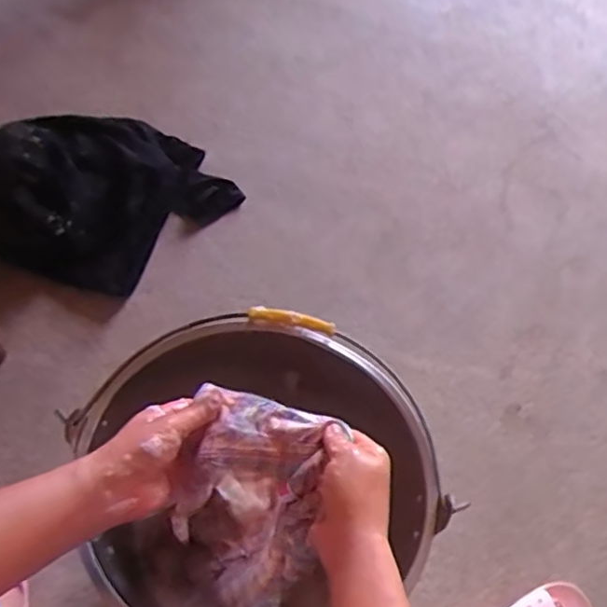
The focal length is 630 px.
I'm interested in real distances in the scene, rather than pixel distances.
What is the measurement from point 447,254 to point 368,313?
7.94 inches

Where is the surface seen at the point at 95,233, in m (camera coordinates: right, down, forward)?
(-0.321, -0.108, 0.973)

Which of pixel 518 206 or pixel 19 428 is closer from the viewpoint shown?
pixel 19 428

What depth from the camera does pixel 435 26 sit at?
144.7cm

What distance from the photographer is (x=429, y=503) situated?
587 millimetres

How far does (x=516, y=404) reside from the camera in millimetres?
963

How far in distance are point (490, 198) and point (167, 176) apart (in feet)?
1.960

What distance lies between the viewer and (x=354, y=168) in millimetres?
1226

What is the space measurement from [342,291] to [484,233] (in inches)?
11.86

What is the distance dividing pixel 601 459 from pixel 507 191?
20.69 inches

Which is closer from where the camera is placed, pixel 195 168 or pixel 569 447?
pixel 569 447

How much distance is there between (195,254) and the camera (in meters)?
1.038

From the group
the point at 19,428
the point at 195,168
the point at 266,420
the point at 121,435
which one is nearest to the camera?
the point at 121,435

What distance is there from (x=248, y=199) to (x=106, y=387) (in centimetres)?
60.1

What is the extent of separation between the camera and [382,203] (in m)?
1.177

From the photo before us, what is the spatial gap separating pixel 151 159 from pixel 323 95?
411 mm

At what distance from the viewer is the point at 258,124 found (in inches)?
48.49

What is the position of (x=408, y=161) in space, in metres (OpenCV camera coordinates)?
(0.208, -0.279, 1.251)

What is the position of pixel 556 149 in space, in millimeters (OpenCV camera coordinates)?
(511, -311, 1288)

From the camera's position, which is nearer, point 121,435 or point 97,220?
point 121,435

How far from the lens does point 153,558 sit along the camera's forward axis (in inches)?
26.97

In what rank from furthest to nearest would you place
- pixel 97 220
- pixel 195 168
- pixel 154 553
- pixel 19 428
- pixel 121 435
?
1. pixel 195 168
2. pixel 97 220
3. pixel 19 428
4. pixel 154 553
5. pixel 121 435

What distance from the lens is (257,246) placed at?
3.456 feet
